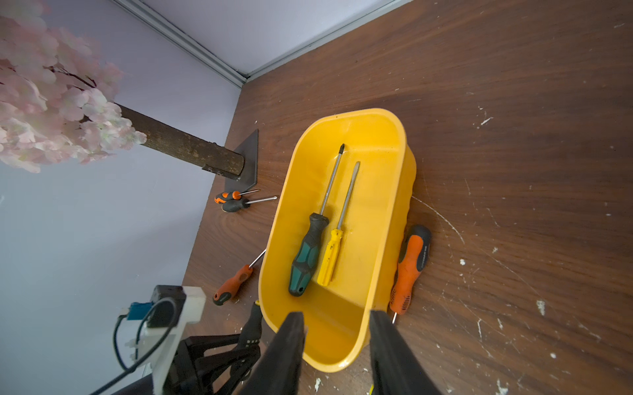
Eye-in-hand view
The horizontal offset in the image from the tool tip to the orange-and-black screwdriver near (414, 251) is 8.3 centimetres to the right.
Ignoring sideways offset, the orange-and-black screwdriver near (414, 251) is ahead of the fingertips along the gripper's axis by 10.9 centimetres.
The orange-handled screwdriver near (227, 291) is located 38.9 centimetres from the end effector's fingertips.
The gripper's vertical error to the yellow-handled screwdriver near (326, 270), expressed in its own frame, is 11.8 centimetres down.
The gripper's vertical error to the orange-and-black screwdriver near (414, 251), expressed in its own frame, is 5.1 centimetres down.
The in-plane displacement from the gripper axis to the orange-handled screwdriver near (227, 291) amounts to 18.9 centimetres to the left and 24.4 centimetres down.
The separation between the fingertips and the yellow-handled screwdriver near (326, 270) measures 19.5 centimetres.
